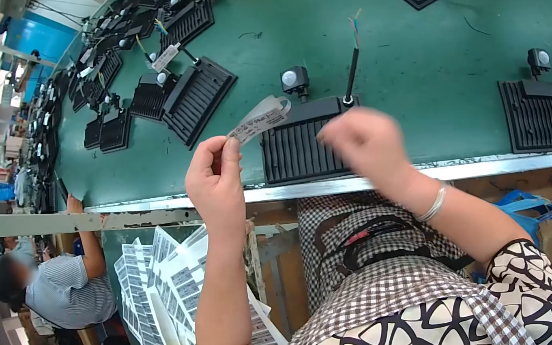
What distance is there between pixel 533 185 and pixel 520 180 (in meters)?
0.113

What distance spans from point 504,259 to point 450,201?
10.9 centimetres

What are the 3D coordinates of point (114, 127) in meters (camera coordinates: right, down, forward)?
(-0.513, -0.142, 0.654)

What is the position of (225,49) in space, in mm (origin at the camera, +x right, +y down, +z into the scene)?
(-126, -281, 517)

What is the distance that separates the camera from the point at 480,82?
0.290 metres

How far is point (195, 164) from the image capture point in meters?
0.261

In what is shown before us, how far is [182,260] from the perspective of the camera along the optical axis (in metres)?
0.458

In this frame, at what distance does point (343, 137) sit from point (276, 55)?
284 mm

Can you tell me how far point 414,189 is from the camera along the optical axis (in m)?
0.261

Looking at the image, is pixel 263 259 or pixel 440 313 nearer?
pixel 440 313

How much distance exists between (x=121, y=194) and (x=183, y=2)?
608 millimetres

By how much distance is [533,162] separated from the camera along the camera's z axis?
238 mm

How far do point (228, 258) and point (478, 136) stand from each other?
0.403 metres

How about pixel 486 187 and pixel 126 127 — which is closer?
pixel 126 127

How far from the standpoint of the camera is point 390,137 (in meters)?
0.261

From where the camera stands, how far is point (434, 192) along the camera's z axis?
258 millimetres

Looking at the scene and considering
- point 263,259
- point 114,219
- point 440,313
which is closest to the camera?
point 440,313

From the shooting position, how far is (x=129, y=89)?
708 millimetres

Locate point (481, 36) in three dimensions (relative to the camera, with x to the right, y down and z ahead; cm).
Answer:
(36.4, -26.6, 28.9)

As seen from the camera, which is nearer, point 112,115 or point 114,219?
point 114,219

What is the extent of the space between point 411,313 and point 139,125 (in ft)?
2.469

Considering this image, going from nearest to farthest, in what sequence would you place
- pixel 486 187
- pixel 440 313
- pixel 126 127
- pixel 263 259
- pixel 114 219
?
pixel 440 313, pixel 114 219, pixel 263 259, pixel 126 127, pixel 486 187

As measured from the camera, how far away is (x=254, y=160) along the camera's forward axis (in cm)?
44.7
